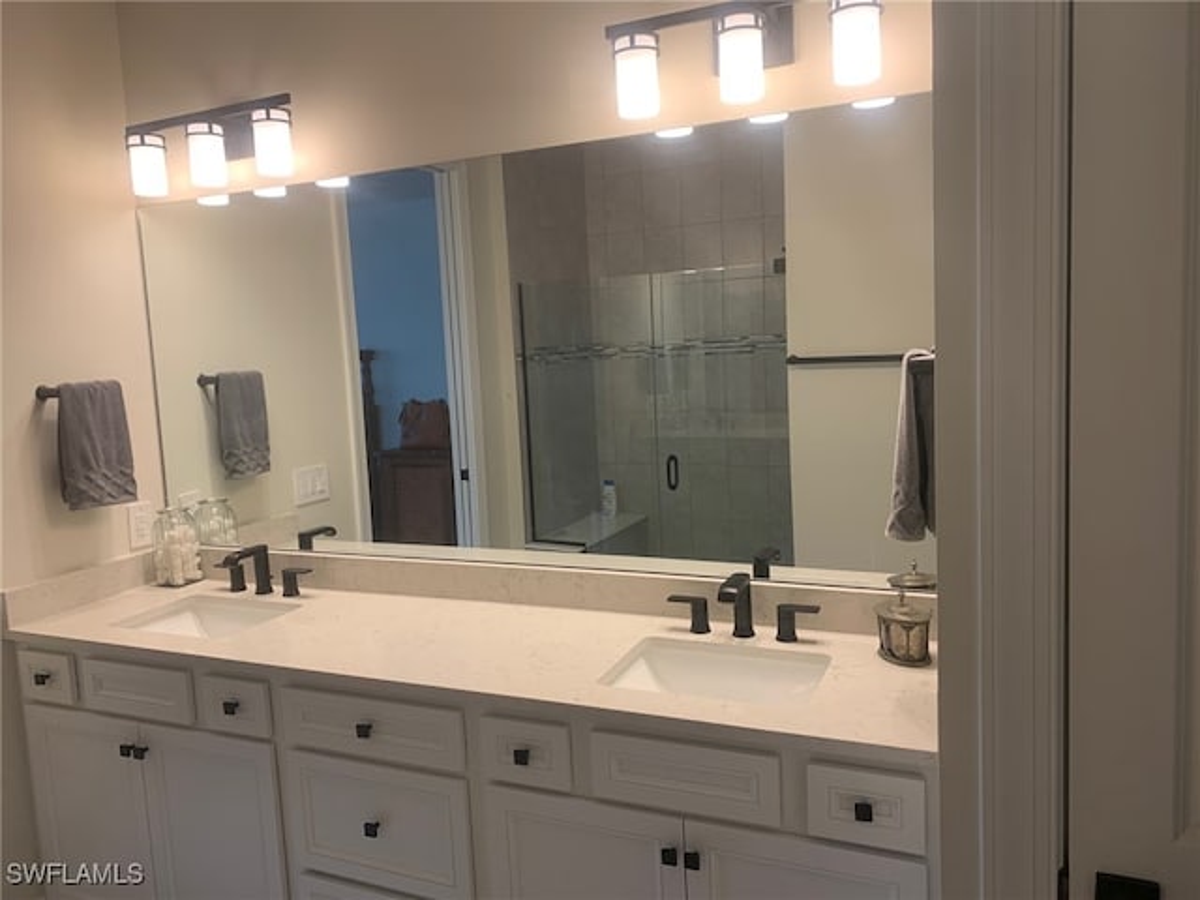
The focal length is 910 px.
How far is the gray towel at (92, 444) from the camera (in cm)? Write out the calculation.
Endpoints: (87, 381), (101, 507)
Actual size ≈ 33.5 cm
Size in the image = sqrt((101 - 87)^2 + (507 - 381)^2) = 127 px
Depth = focal length * actual size / size in the image = 910 * 33.5 / 127 = 240.0 cm
